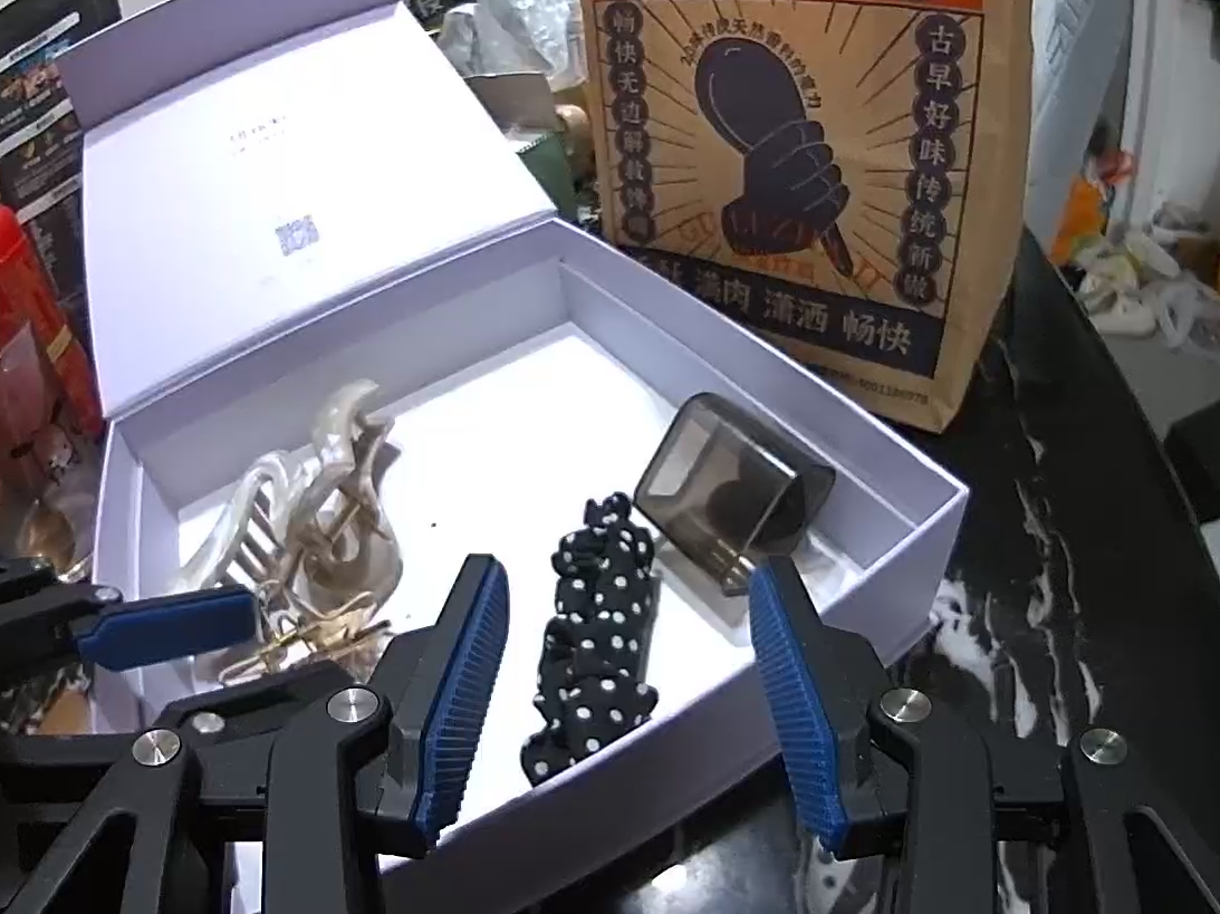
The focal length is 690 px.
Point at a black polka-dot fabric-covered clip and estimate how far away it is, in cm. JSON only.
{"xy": [589, 699], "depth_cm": 15.1}
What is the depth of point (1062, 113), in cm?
39.1
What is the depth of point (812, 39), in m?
0.188
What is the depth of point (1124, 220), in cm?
148.8
